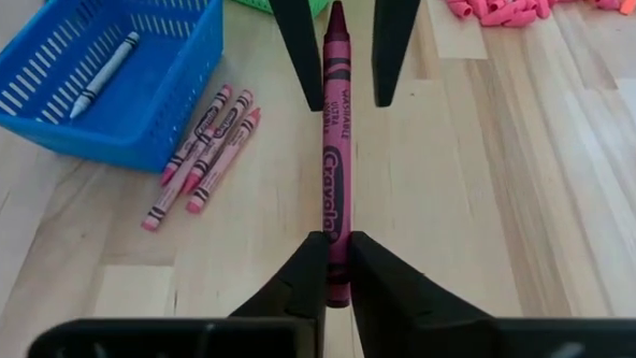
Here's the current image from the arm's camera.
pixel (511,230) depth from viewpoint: 8.7 inches
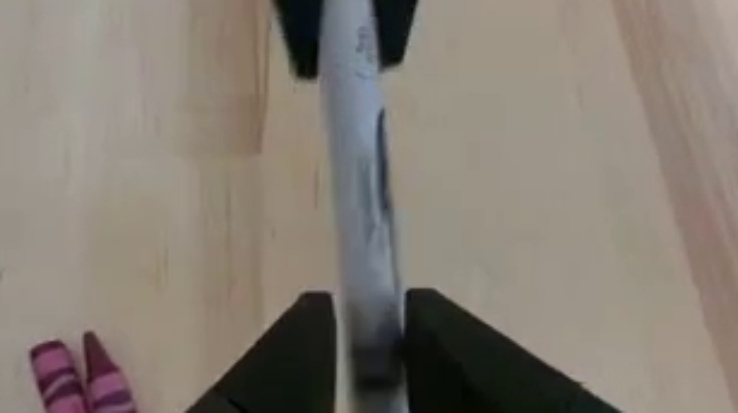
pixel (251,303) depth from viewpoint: 7.3 inches
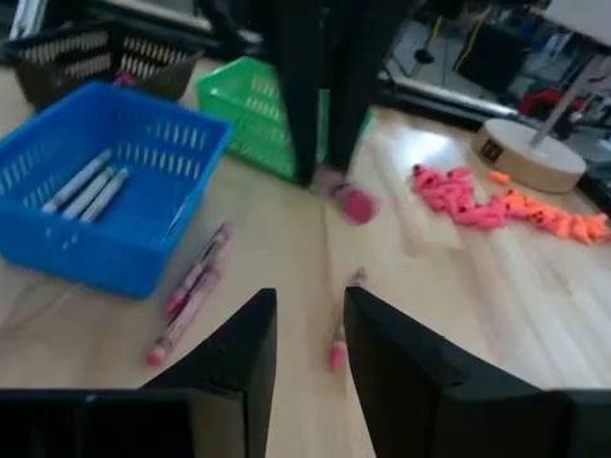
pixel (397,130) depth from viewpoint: 22.0 inches
